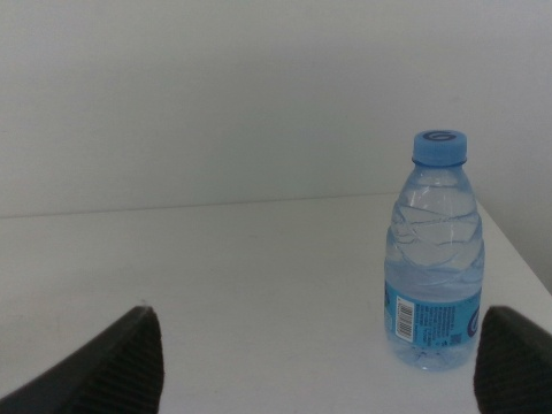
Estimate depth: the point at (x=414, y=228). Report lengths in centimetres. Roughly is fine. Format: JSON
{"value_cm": 33}
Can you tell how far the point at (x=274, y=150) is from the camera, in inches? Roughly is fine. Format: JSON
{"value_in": 25}
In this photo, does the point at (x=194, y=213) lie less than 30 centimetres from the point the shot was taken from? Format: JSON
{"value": false}
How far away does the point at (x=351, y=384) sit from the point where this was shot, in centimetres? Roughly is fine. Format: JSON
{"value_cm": 36}
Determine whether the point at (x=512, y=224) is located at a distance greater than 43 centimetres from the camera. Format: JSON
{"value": true}
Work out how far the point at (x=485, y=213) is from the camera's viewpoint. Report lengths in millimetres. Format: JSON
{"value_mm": 606}
